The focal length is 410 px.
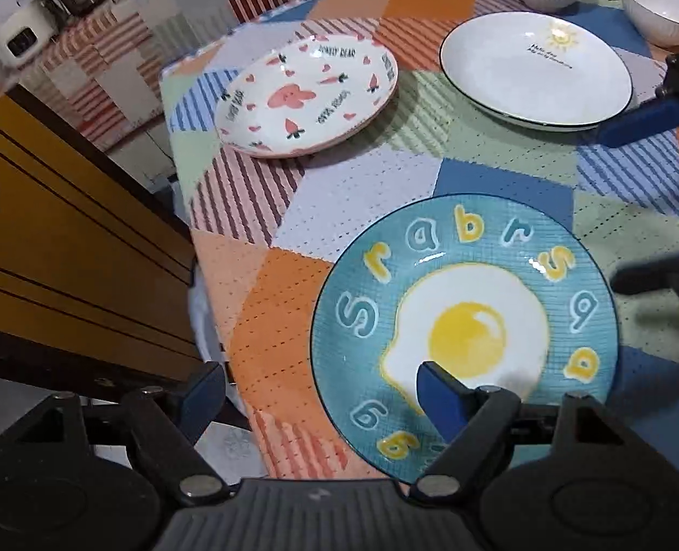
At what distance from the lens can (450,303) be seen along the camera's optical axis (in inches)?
10.60

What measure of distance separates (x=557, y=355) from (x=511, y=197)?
0.438 feet

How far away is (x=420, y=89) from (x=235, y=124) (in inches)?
7.72

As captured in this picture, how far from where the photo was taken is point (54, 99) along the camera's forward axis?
3.315ft

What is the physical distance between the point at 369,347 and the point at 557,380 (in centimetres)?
12.7

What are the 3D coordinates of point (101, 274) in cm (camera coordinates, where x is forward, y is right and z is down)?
(47.1, -31.2, -0.1)

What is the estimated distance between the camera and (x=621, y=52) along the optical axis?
0.342 metres

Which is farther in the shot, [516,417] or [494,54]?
[494,54]

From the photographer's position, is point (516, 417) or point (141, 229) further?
point (141, 229)

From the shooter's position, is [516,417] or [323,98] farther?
[323,98]

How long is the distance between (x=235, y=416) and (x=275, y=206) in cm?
37.2

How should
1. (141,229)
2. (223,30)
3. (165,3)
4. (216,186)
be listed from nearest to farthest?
(216,186) → (141,229) → (165,3) → (223,30)

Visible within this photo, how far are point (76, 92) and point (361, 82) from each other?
1.166m

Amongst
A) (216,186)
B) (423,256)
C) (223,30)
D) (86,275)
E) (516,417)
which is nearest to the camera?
(516,417)

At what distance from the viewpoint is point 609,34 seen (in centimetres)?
35.9

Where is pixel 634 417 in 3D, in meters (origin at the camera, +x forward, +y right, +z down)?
(0.205, 0.197, 0.094)

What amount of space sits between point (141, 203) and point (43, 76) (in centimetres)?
88.1

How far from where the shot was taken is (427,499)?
6.0 centimetres

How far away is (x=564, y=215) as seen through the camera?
0.925 feet

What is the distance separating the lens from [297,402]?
0.272 m

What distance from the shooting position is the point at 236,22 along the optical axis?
1.123 meters

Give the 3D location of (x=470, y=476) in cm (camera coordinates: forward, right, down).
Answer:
(6.4, 2.4, 3.6)

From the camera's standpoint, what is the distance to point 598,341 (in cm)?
21.3
